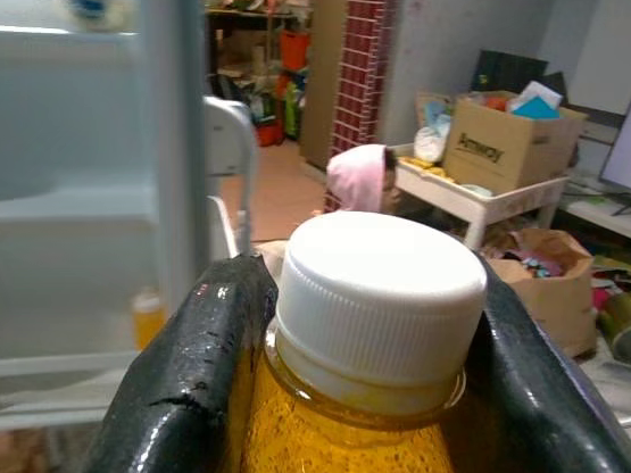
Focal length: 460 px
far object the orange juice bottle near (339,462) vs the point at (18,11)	The point at (18,11)
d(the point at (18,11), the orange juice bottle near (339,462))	552 millimetres
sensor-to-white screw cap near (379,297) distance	58 millimetres
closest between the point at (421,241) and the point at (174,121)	The point at (421,241)
